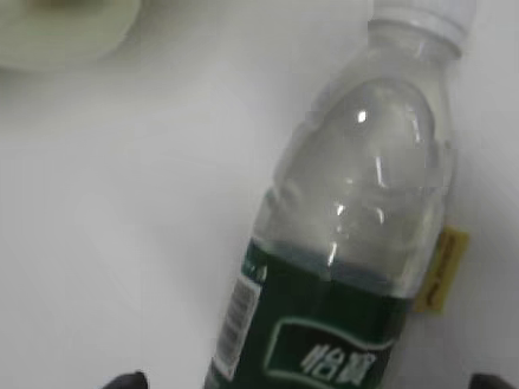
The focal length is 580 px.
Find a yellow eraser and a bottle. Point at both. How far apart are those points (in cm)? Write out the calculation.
Yellow eraser: pixel (453, 240), depth ~ 21.4 cm
Bottle: pixel (351, 216), depth ~ 17.4 cm
Gap in the image plane ~ 4.2 cm
Depth gap = 21.4 - 17.4 = 4.0 cm
Distance = sqrt(gap in the image plane**2 + depth gap**2) = sqrt(4.2**2 + 4.0**2) = 5.8 cm
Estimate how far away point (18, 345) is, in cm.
24.3
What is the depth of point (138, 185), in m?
0.231
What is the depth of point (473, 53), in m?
0.215
